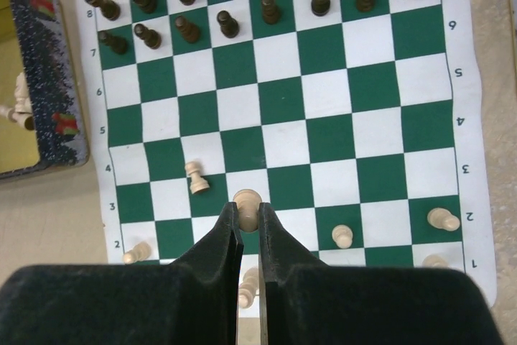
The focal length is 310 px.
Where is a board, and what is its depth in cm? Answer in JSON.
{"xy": [319, 108], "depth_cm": 25.7}
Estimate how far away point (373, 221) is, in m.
0.254
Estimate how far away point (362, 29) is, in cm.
24.7
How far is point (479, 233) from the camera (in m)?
0.239
